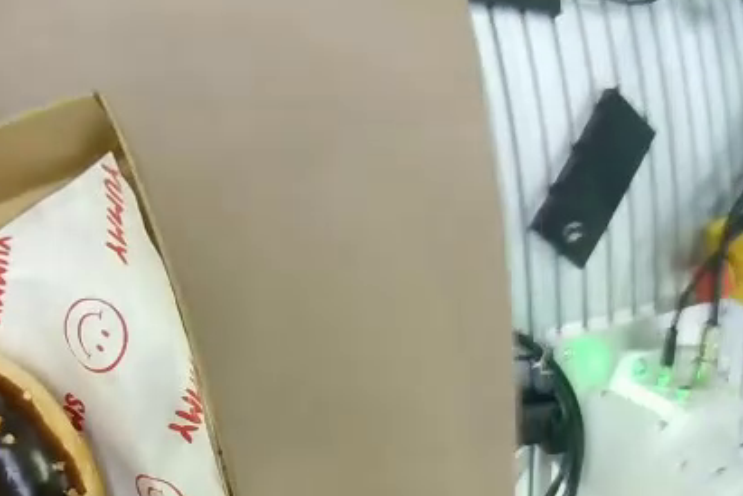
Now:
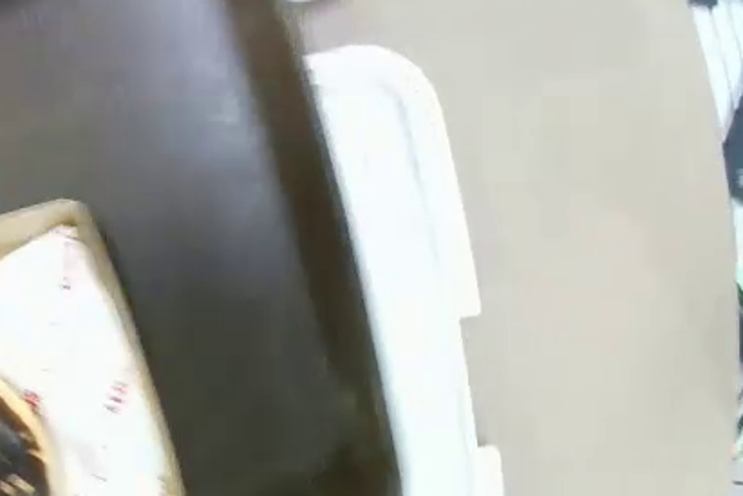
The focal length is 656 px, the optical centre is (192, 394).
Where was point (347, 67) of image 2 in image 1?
out of view
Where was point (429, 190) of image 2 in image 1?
hidden
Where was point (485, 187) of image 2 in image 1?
hidden
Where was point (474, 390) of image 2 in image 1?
out of view
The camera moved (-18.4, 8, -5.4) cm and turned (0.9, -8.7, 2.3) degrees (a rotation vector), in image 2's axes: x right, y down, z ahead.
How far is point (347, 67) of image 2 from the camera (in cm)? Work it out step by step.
Match in image 1: out of view, so can't triangulate
Estimated depth ~ 34.7 cm
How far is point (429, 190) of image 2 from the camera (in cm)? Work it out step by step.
Match in image 1: hidden, so can't triangulate
Estimated depth ~ 37.0 cm
